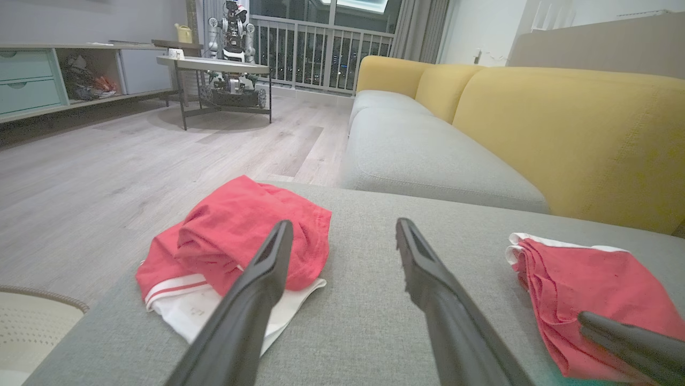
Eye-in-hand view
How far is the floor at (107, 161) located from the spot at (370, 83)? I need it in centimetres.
207.6 cm

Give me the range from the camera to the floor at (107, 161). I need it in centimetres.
124.2 cm

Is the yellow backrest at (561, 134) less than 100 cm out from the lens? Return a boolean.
true

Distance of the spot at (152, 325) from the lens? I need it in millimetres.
228 mm

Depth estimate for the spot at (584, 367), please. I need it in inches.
7.7 in

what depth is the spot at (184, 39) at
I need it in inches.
90.8 in

